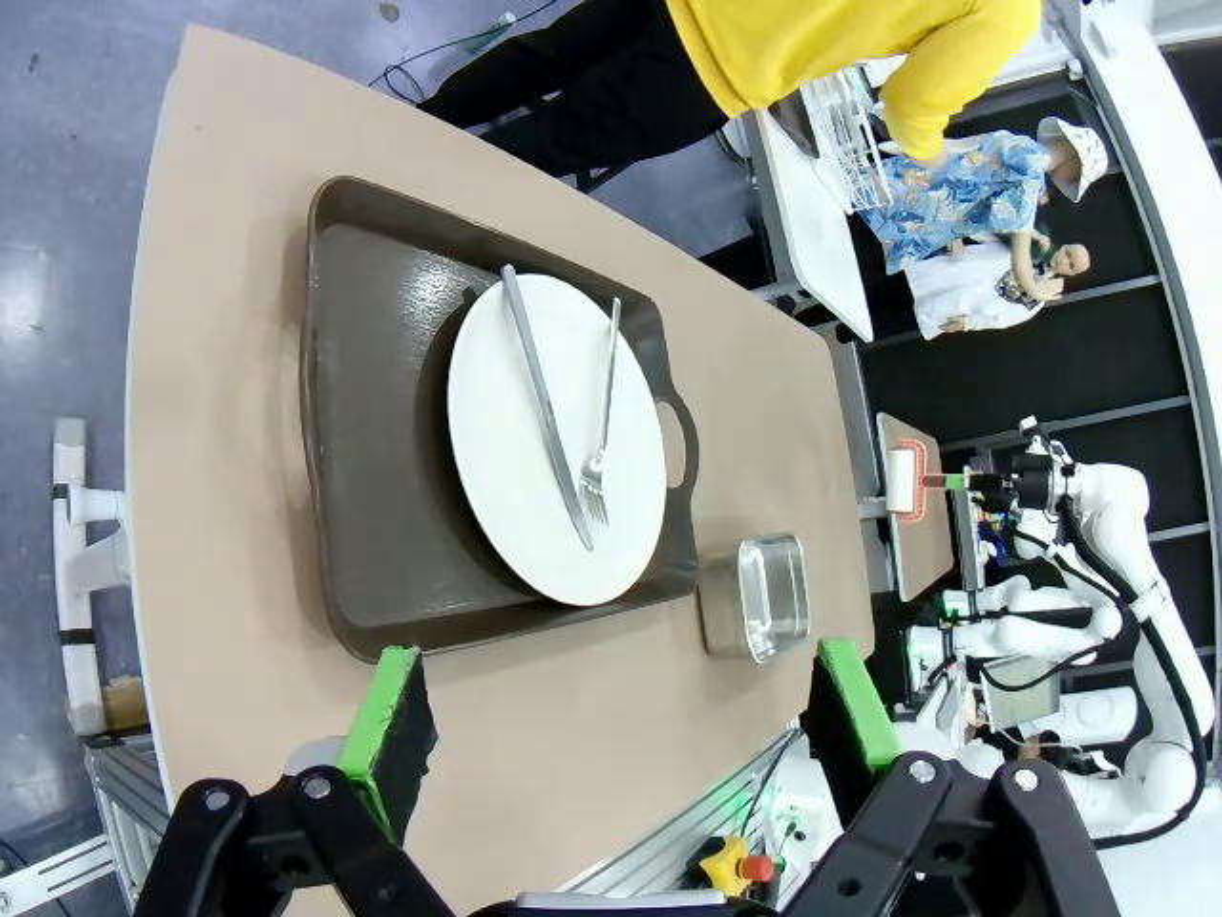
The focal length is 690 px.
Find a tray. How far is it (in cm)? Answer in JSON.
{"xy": [413, 574], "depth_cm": 40.8}
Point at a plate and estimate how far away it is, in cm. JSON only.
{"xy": [503, 463], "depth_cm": 46.7}
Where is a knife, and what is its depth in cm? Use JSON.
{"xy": [554, 444], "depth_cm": 51.1}
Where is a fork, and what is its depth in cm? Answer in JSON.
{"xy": [592, 472], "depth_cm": 55.2}
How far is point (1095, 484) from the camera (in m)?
0.89
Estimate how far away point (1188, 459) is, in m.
3.15
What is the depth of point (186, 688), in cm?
27.8
